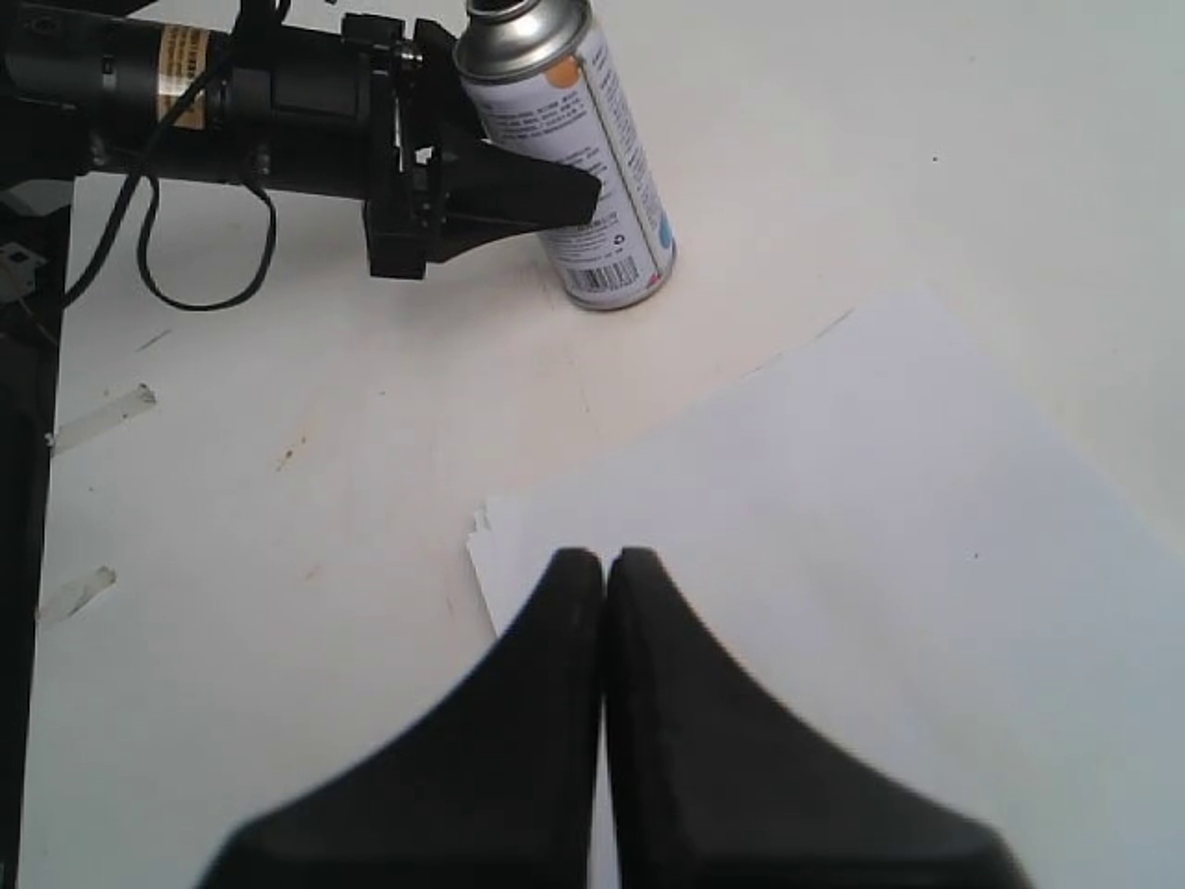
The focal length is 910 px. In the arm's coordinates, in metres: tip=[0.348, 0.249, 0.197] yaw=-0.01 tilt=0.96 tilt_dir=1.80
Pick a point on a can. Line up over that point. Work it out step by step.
Can: at (537, 69)
Where the gripper would land: (795, 853)
Error right in the picture: about -0.050 m
Error up in the picture: about 0.247 m
Picture right, in the arm's axes = (cos(yaw), sin(yaw)) = (cos(-0.01), sin(-0.01)) = (1.000, -0.010)
Picture up, in the arm's axes = (-sin(yaw), cos(yaw)) = (0.010, 1.000)
Move = error right * picture right + error up * picture up = -0.050 * (1.000, -0.010) + 0.247 * (0.010, 1.000) = (-0.048, 0.247) m
Target = tip + move = (0.348, 0.249) + (-0.048, 0.247) = (0.300, 0.496) m
Length of the move = sqrt((-0.048)^2 + 0.247^2) = 0.252 m
Lined up already (within 0.02 m)? 0.252 >= 0.02, so no
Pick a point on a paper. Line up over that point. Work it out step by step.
Paper: at (878, 526)
Where the gripper would land: (795, 853)
Error right in the picture: about 0.042 m
Error up in the picture: about 0.108 m
Picture right, in the arm's axes = (cos(yaw), sin(yaw)) = (cos(-0.01), sin(-0.01)) = (1.000, -0.010)
Picture up, in the arm's axes = (-sin(yaw), cos(yaw)) = (0.010, 1.000)
Move = error right * picture right + error up * picture up = 0.042 * (1.000, -0.010) + 0.108 * (0.010, 1.000) = (0.043, 0.108) m
Target = tip + move = (0.348, 0.249) + (0.043, 0.108) = (0.391, 0.357) m
Length of the move = sqrt(0.043^2 + 0.108^2) = 0.116 m
Lined up already (within 0.02 m)? 0.116 >= 0.02, so no
